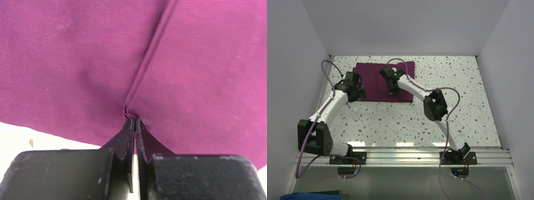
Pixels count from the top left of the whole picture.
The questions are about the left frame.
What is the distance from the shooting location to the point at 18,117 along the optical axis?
0.155 m

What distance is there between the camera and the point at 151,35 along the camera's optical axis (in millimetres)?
116

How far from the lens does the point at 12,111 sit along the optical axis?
0.498 feet

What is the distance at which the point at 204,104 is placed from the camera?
0.456 feet

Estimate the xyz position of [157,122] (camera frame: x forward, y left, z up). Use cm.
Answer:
(15.0, -1.9, -1.8)

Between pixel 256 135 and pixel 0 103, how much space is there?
235 mm

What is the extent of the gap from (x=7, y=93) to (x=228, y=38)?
0.606 ft

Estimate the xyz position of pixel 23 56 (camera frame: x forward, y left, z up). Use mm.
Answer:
(128, 89, 37)

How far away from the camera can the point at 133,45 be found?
0.391 ft

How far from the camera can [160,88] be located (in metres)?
0.134

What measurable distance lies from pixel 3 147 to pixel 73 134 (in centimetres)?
8.4

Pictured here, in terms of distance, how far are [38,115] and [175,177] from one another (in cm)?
15.8

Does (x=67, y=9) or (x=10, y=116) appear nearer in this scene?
(x=67, y=9)

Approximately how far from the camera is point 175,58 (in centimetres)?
12.2

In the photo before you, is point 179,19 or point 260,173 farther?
point 260,173

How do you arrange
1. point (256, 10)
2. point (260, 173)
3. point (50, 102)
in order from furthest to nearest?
1. point (260, 173)
2. point (50, 102)
3. point (256, 10)

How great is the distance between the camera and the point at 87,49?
12.3 cm

